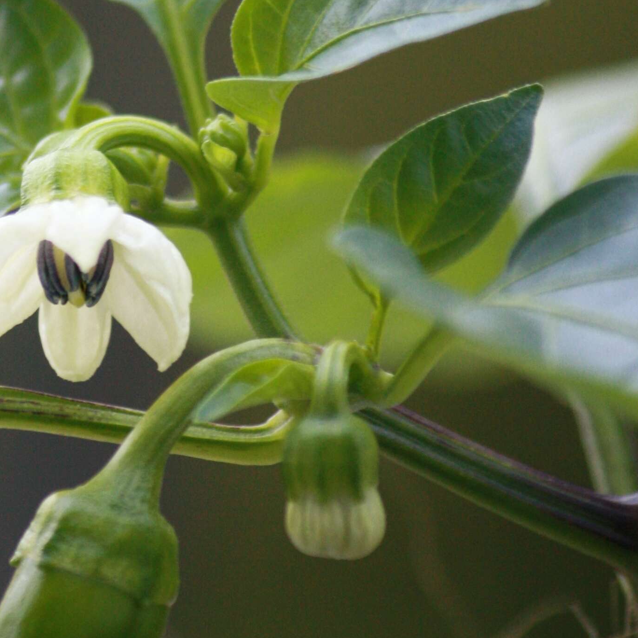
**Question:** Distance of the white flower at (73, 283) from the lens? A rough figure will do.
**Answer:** 15 centimeters

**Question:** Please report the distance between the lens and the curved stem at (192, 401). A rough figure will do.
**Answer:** 14 centimeters

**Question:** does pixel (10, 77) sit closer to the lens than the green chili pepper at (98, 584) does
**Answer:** no

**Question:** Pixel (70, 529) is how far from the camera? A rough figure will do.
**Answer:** 14 centimeters

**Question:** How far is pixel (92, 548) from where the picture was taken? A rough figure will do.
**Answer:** 14 centimeters

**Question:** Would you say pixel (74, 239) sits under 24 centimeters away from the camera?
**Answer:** yes

